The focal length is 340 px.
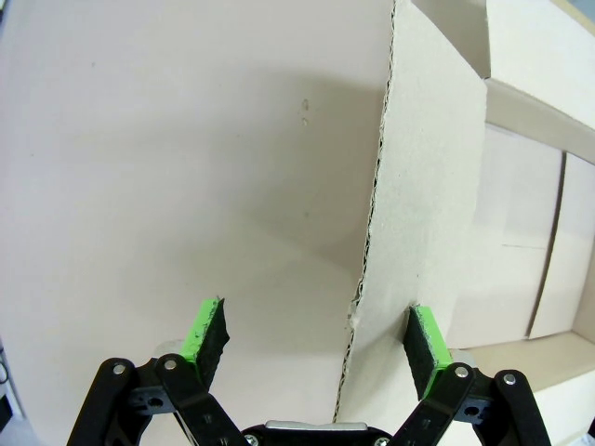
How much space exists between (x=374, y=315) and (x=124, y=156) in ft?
0.769

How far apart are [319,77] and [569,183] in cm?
32.9

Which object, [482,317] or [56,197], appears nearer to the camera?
[56,197]

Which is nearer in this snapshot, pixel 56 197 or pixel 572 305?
pixel 56 197

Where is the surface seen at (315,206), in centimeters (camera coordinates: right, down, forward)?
(1.5, -1.8, 28.4)

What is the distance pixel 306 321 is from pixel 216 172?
154 mm

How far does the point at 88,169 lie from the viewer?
249 mm

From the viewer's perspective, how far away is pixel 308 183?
27.9 centimetres

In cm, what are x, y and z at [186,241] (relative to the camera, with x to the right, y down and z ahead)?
(-9.3, 1.1, 27.3)

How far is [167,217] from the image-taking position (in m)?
0.267

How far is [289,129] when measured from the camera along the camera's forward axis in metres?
0.269

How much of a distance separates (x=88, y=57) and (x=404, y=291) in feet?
1.001

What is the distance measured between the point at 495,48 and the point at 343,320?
10.20 inches

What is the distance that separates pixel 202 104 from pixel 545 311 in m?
0.459

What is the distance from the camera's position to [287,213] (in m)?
0.281

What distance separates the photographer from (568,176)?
1.034ft

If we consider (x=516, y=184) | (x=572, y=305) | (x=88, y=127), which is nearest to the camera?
(x=88, y=127)

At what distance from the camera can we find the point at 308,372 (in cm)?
31.2

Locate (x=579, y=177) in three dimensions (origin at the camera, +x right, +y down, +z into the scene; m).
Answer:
(0.359, -0.065, 0.319)

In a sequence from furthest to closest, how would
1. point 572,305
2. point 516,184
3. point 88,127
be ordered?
point 572,305 > point 516,184 > point 88,127

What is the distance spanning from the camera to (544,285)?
13.22 inches

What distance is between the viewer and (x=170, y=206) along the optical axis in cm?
26.6

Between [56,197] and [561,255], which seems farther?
[561,255]
